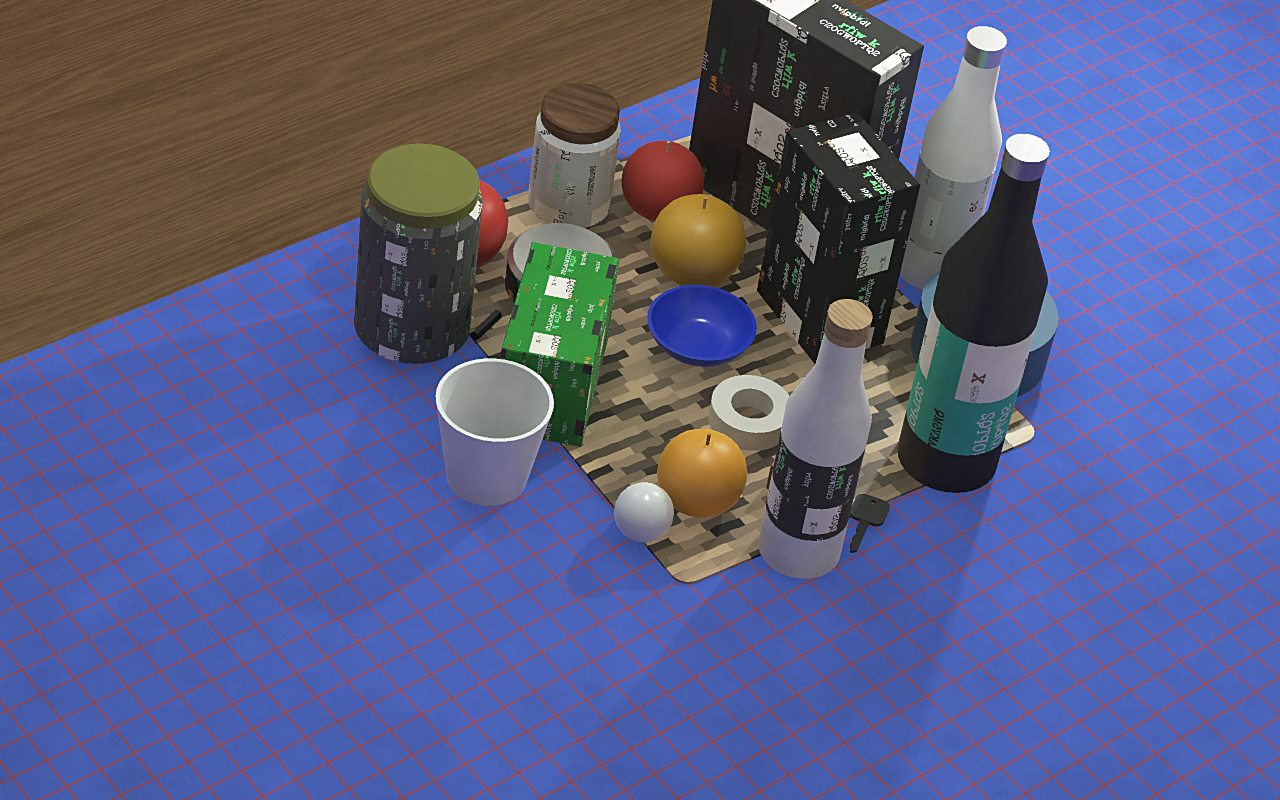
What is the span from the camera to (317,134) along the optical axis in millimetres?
3791

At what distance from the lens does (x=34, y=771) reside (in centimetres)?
194.6

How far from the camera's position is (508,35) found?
3.980 m

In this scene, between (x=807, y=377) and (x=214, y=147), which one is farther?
(x=214, y=147)

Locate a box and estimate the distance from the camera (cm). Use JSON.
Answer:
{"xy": [836, 228], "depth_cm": 221.3}

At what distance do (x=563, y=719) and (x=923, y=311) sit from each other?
1.544 ft

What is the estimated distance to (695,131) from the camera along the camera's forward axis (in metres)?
2.406

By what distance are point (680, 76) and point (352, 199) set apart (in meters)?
0.512

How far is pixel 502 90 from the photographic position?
3.896m

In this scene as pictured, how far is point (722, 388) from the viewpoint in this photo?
7.361 ft

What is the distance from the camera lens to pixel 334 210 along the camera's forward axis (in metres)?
3.691

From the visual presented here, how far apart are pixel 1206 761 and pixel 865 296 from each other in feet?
1.467

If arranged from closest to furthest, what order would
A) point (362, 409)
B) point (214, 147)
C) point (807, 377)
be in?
1. point (807, 377)
2. point (362, 409)
3. point (214, 147)

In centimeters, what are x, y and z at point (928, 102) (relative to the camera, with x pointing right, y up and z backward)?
(24.7, 25.4, -255.5)

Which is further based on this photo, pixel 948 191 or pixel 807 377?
pixel 948 191

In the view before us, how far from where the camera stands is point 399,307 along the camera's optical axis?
2206mm

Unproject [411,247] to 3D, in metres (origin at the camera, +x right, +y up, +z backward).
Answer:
(-0.165, 0.110, -2.164)

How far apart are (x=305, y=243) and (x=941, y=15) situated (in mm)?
649
